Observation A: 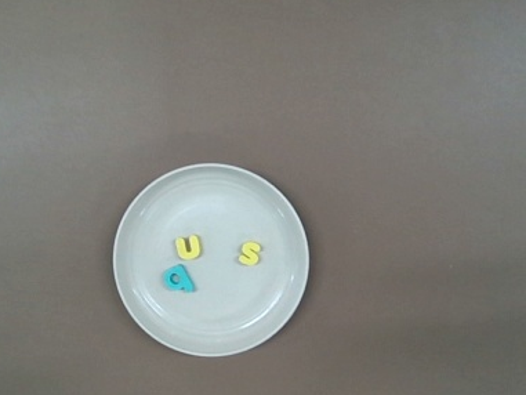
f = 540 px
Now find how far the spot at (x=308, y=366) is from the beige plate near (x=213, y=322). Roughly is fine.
114 mm
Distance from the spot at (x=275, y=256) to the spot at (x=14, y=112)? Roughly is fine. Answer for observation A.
310 mm
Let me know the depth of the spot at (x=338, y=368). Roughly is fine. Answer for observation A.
572 mm
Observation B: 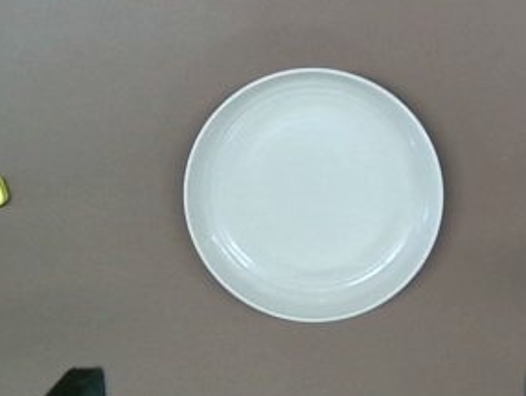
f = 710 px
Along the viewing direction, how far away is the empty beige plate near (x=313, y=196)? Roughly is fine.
568 mm
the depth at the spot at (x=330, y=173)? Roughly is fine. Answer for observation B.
561 mm
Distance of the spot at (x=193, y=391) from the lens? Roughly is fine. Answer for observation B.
628 mm
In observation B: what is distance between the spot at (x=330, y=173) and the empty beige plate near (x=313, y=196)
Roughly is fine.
22 mm
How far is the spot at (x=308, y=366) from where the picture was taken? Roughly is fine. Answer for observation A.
571 mm
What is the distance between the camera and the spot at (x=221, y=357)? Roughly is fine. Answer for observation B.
617 mm
